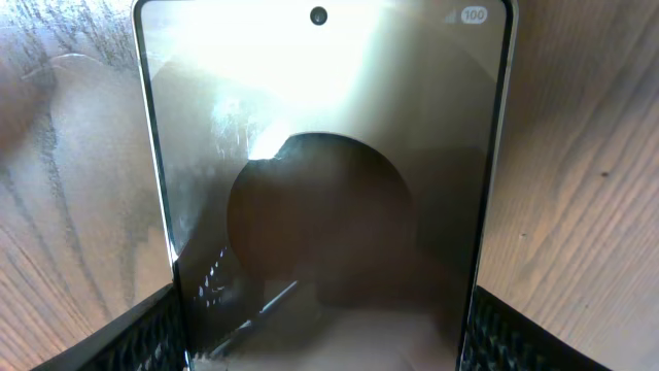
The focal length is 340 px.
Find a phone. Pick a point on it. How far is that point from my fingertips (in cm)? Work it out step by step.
Where the fingertips would meet: at (328, 304), depth ≈ 9.5 cm
Phone: at (325, 101), depth ≈ 7.4 cm
Forward = object depth - fingertip depth = 7.4 - 9.5 = -2.1 cm
Right of the fingertips ≈ 0.0 cm
Down from the fingertips ≈ -5.2 cm
Total distance = √(forward² + right² + down²) = √((-2.1)² + 0.0² + (-5.2)²) = 5.6 cm
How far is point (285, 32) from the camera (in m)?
0.069
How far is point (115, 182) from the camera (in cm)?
15.1
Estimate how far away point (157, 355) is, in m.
0.076
